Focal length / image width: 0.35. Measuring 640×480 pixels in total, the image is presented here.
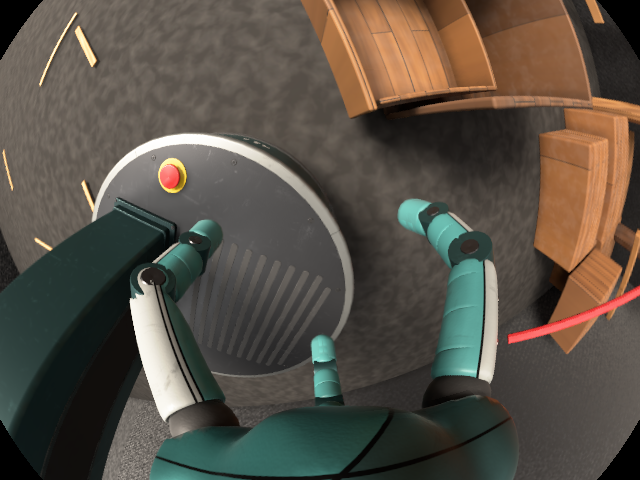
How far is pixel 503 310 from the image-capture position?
2.750 ft

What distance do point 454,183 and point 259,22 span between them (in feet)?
2.16

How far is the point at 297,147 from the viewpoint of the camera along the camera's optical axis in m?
0.47

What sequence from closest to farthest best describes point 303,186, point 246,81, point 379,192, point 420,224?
point 420,224 < point 303,186 < point 246,81 < point 379,192

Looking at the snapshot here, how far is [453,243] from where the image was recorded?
0.07 metres

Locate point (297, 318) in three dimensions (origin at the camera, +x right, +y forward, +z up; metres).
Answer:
(-0.038, 0.360, -0.134)

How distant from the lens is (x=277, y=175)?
0.26 meters

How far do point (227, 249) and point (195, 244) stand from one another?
215 millimetres

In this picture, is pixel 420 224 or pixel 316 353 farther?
pixel 316 353

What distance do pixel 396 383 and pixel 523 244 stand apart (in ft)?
2.94

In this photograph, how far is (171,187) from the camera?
23.9 centimetres

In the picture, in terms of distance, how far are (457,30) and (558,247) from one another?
0.85m

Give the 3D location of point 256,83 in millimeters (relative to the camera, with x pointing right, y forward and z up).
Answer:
(-142, 395, 351)

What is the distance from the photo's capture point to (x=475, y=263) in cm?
6.1

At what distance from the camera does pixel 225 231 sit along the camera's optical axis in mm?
283

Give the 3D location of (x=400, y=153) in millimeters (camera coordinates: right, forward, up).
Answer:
(198, 491, 213)

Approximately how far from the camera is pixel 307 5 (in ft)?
0.81

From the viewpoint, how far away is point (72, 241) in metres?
0.14

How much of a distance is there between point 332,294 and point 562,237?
92.7 cm

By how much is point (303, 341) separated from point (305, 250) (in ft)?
0.65

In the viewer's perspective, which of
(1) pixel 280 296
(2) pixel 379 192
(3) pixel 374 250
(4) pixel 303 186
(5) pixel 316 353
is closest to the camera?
(5) pixel 316 353

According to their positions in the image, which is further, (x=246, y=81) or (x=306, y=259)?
(x=246, y=81)

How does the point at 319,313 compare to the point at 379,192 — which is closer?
the point at 319,313
